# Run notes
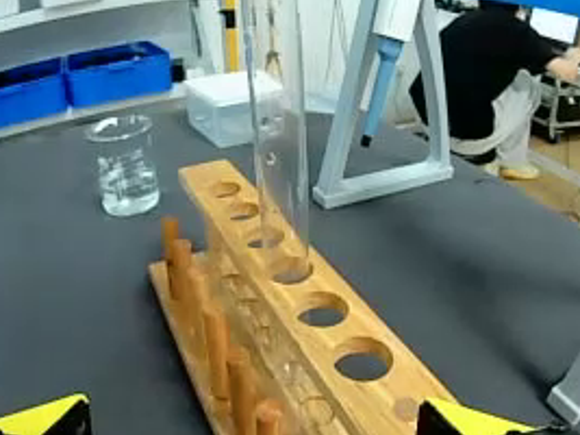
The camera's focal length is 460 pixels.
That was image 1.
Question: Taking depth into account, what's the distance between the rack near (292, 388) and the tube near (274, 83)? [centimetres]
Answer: about 15.3 centimeters

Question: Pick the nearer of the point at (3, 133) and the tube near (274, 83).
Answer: the tube near (274, 83)

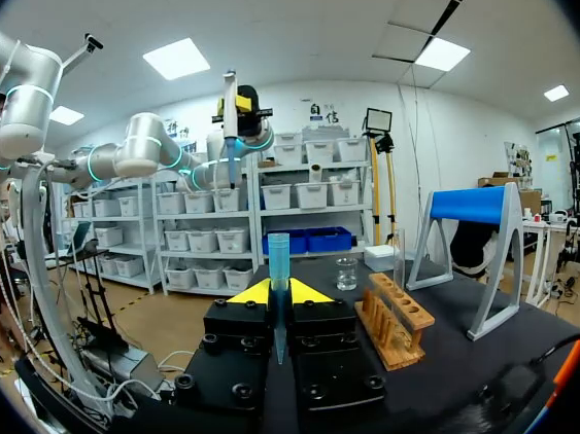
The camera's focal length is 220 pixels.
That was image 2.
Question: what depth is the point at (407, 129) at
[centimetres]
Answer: about 245.5 centimeters

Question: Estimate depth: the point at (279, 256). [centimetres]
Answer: about 10.6 centimeters

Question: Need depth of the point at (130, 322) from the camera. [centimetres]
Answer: about 144.2 centimeters

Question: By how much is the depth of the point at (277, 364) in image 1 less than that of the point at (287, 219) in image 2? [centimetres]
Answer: 236.4 centimeters

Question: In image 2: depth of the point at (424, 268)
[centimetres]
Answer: about 65.7 centimeters

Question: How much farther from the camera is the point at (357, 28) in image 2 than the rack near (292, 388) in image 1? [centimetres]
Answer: 118.2 centimeters

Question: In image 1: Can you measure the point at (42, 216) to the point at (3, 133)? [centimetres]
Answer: about 144.5 centimeters

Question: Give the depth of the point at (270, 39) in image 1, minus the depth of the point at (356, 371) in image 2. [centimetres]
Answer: 9.8 centimeters

